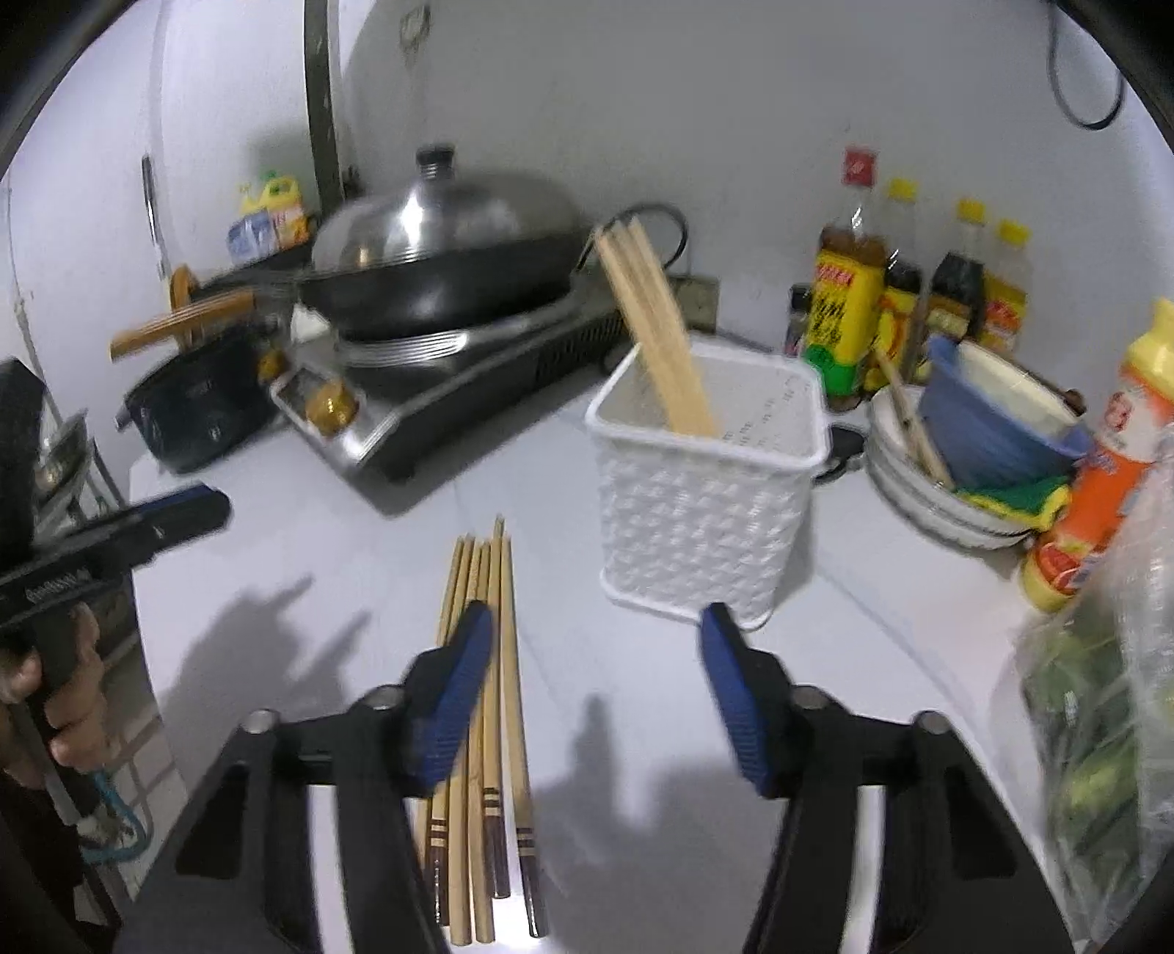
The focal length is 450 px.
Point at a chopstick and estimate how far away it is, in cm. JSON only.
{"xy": [515, 737], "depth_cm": 18.9}
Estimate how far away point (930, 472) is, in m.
0.246
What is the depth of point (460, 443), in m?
0.391
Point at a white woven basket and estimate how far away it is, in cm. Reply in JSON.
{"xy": [703, 518], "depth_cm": 19.2}
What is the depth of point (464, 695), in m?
0.085
